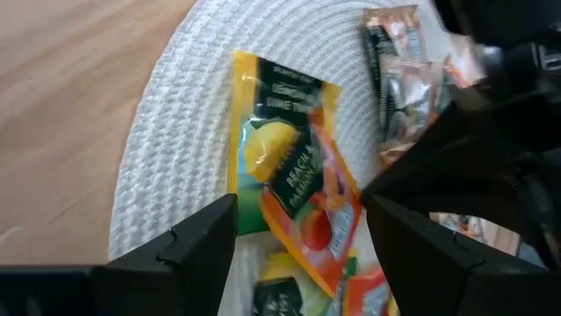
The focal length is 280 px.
<question>In terms of depth, which comes first from the camera: the spot at pixel [73, 104] or the yellow-green packet located at [263, 150]?</question>
<answer>spot at pixel [73, 104]</answer>
<question>Is the spot at pixel [366, 84] at a shallower depth than the spot at pixel [231, 223]?</question>
<answer>No</answer>
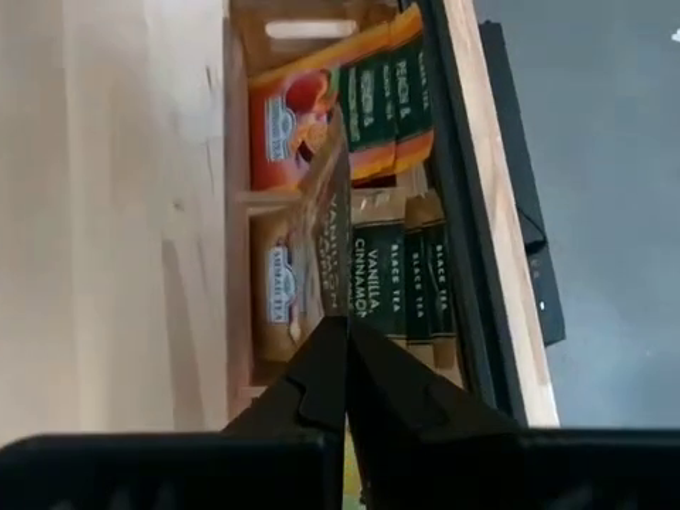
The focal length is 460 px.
<question>In terms of depth, which comes first from the camera: the spot at pixel [242, 289] or the spot at pixel [381, 350]?</question>
<answer>spot at pixel [381, 350]</answer>
<question>Is the spot at pixel [420, 106] at a shallower depth than the spot at pixel [131, 187]?</question>
<answer>Yes</answer>
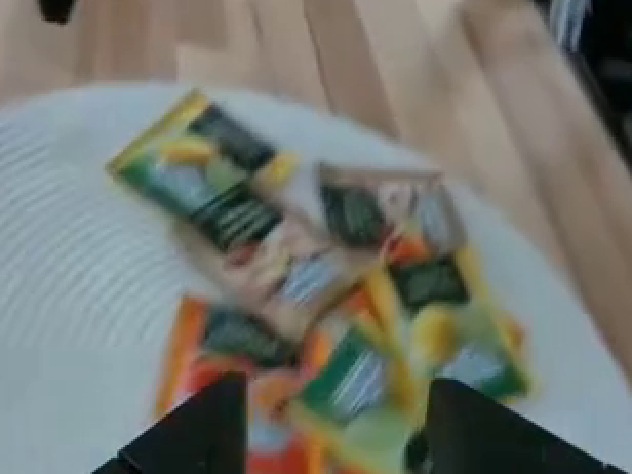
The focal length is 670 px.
<question>In terms of depth, which comes first from the camera: the spot at pixel [5, 177] or the spot at pixel [509, 56]?</question>
<answer>spot at pixel [5, 177]</answer>
<question>Is the spot at pixel [245, 286] at a shallower depth than the spot at pixel [154, 409]?</question>
<answer>No</answer>
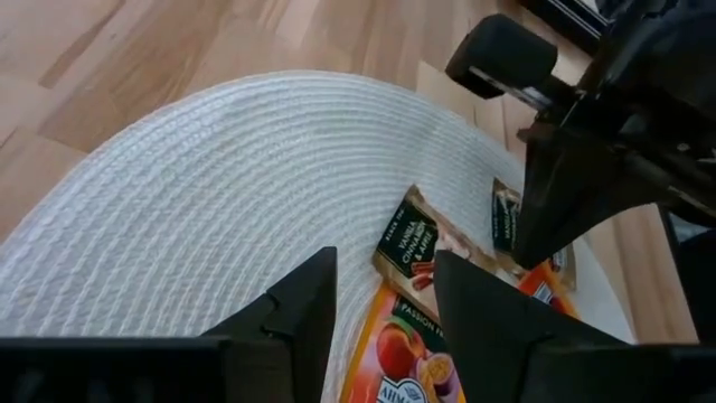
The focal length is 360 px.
<question>In terms of depth, which comes first from the camera: the passion fruit packet located at [404, 349] or the spot at pixel [220, 46]?</question>
<answer>passion fruit packet located at [404, 349]</answer>
<question>Is the spot at pixel [492, 377] at a shallower depth than the spot at pixel [253, 253]?</question>
<answer>Yes</answer>
